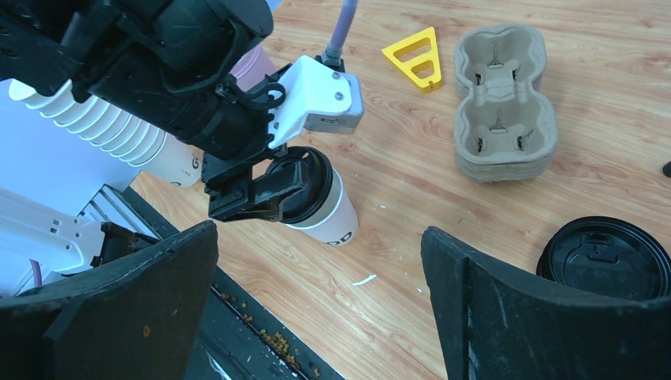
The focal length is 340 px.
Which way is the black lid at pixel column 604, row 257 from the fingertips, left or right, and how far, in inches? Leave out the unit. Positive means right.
10.0
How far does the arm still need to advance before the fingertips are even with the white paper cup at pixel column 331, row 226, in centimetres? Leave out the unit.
14.3
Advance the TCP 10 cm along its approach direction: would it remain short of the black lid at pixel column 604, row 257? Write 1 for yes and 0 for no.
0
